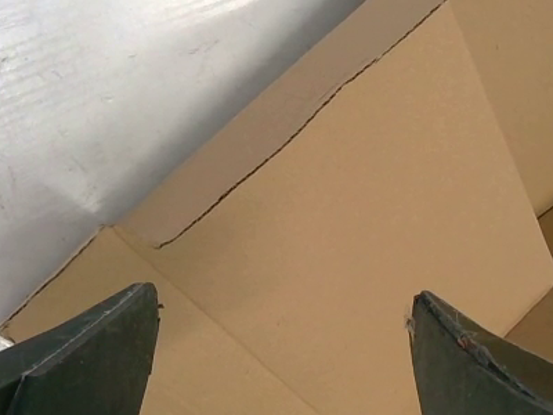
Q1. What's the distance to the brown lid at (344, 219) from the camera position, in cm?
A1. 24 cm

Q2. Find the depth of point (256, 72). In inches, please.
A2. 10 in

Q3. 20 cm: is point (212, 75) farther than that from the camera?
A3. yes

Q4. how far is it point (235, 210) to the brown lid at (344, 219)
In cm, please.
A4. 6 cm

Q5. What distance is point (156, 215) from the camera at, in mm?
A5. 209 mm

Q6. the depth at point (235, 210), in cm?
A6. 21 cm

